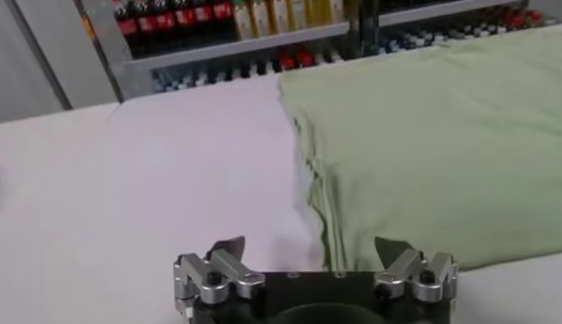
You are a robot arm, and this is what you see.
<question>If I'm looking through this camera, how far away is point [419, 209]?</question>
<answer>29.4 cm</answer>
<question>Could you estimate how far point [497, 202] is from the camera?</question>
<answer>28.6 cm</answer>
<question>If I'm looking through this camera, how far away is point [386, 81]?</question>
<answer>52.2 cm</answer>
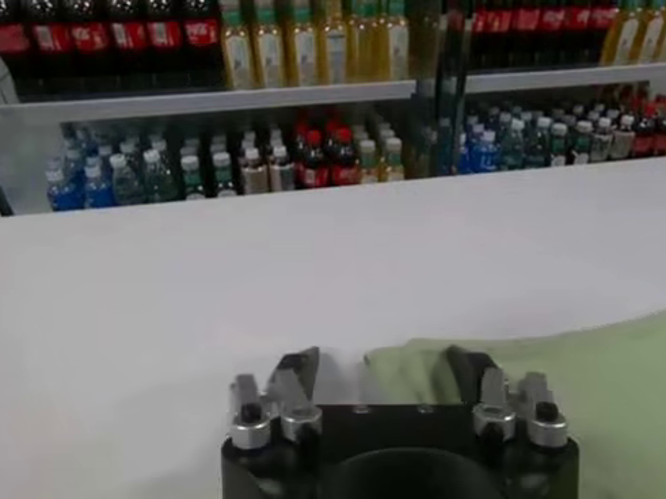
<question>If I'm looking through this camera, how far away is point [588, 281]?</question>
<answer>29.3 cm</answer>
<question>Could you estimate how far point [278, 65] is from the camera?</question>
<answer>100.7 cm</answer>
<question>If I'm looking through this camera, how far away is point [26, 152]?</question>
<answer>103.8 cm</answer>
